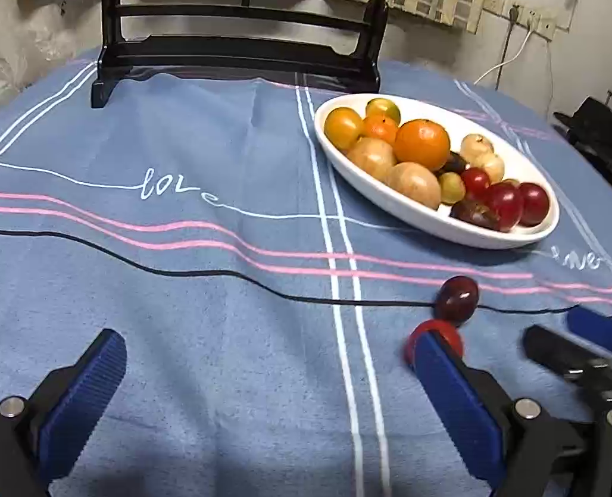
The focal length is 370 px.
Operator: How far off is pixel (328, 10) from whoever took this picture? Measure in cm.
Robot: 91.7cm
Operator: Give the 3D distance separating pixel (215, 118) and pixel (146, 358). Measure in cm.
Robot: 26.0cm
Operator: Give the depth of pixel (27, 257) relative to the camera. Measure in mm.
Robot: 175mm
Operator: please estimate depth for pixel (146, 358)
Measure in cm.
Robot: 15.6cm
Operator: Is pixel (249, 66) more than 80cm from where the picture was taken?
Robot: no
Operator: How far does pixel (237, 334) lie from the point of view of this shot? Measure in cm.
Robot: 18.0cm
